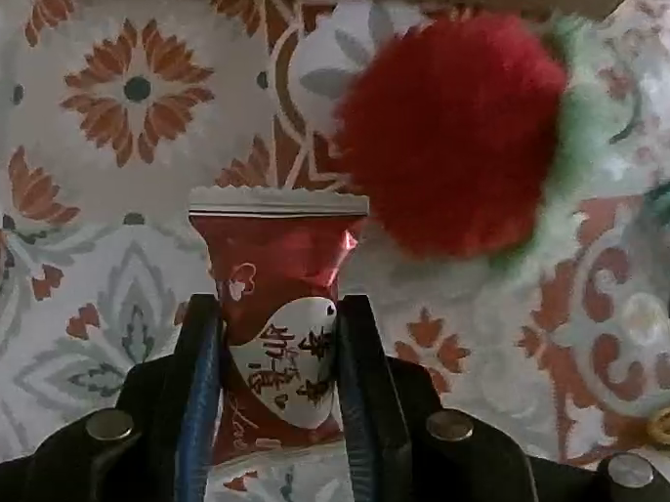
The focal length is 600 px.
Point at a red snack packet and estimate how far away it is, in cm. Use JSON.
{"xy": [275, 245], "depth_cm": 11.5}
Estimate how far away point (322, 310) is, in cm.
11.3
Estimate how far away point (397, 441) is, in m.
0.076
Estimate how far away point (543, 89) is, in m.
0.152
